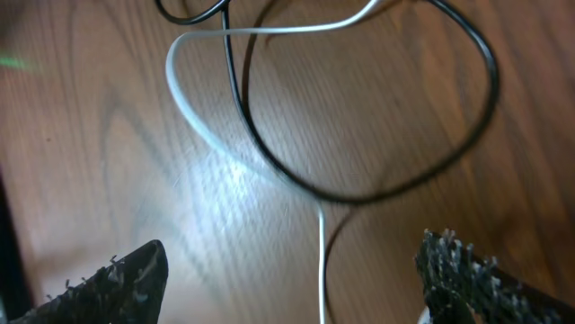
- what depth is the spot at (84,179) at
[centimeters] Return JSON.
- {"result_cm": 25.5}
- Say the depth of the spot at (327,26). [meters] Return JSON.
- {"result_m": 0.183}
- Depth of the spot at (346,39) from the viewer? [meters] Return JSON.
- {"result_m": 0.180}
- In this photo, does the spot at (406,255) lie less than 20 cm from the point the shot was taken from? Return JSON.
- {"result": true}
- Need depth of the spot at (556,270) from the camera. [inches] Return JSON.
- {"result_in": 5.7}
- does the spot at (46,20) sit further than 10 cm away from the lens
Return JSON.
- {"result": true}
